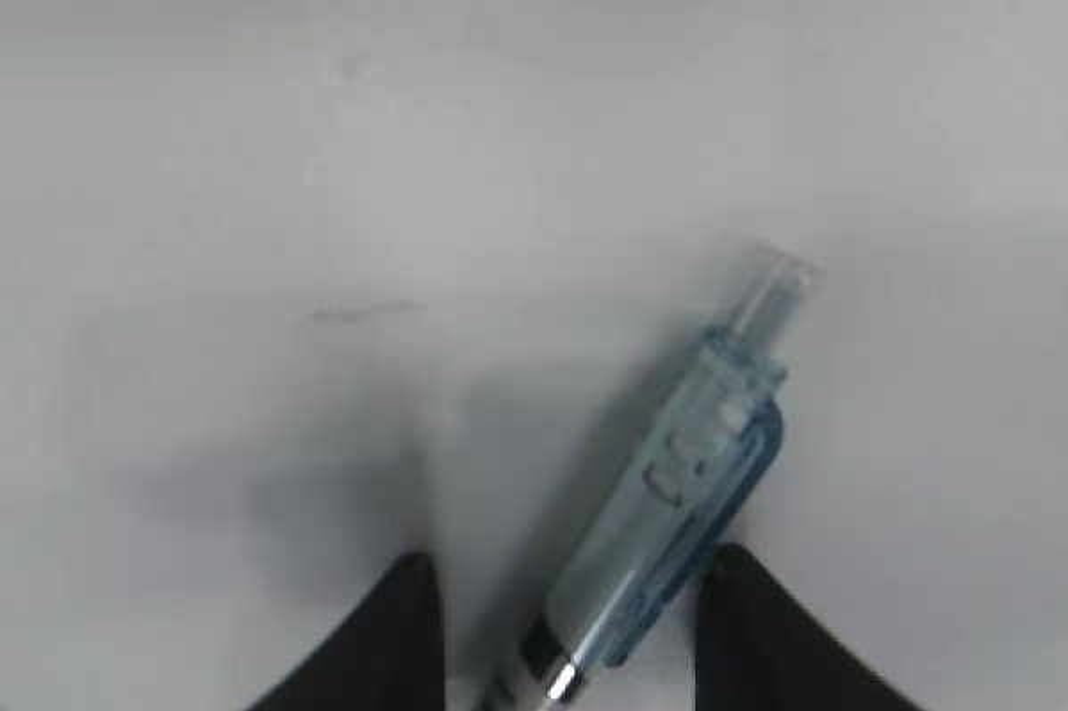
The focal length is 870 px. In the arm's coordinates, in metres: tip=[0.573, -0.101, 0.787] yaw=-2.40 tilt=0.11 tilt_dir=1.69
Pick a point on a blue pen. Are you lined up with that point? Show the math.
Blue pen: at (664, 517)
Going straight down, the gripper lands at: (566, 577)
Offset right in the image ~ 0.012 m
Offset up in the image ~ 0.016 m
Image right, in the arm's axes = (cos(yaw), sin(yaw)) = (cos(-2.40), sin(-2.40)) = (-0.737, -0.675)
Image up, in the arm's axes = (-sin(yaw), cos(yaw)) = (0.675, -0.737)
Move = offset right * image right + offset up * image up = 0.012 * (-0.737, -0.675) + 0.016 * (0.675, -0.737) = (0.002, -0.020) m
New position = tip + move = (0.573, -0.101) + (0.002, -0.020) = (0.575, -0.121) m
Distance to move = sqrt(0.002**2 + (-0.020)**2) = 0.02010 m
Lined up (within 0.02 m)? 0.02010 >= 0.02, so no
